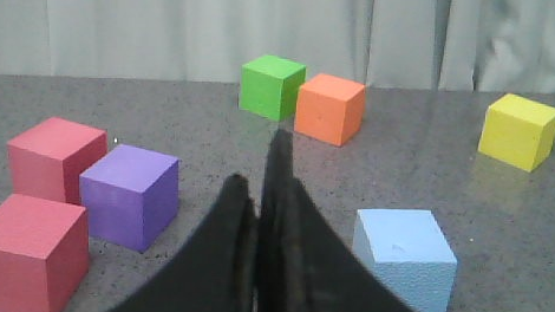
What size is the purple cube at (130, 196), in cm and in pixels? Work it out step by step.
Physical size ≈ 9.1 cm
Edges: (80, 184), (177, 209)
Apparent size = sqrt((177 - 80)^2 + (209 - 184)^2) = 100 px
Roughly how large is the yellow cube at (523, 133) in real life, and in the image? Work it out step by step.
Physical size ≈ 7.8 cm
Edges: (484, 121), (552, 143)
Apparent size = sqrt((552 - 484)^2 + (143 - 121)^2) = 71 px
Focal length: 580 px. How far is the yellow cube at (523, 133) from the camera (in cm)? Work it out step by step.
Depth = focal length * physical size / apparent size = 580 * 7.8 / 71 = 63.7 cm
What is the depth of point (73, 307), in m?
0.43
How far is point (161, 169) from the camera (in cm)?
49.4
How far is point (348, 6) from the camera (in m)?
0.80
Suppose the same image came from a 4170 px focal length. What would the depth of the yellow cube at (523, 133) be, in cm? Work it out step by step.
Depth = focal length * physical size / apparent size = 4170 * 7.8 / 71 = 458.1 cm
